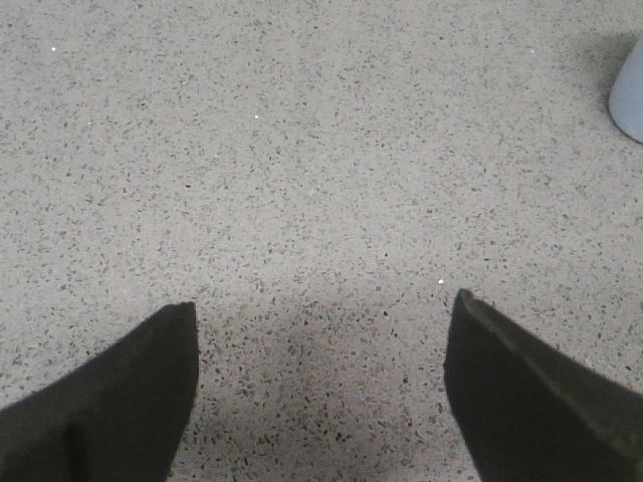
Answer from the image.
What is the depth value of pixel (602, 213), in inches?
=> About 11.4 in.
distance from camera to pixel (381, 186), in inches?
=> About 11.3 in.
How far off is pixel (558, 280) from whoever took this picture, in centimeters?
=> About 26.9 cm.
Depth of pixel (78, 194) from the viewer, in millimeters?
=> About 269 mm.
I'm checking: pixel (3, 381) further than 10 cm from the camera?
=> Yes.
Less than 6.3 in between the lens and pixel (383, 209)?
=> No.
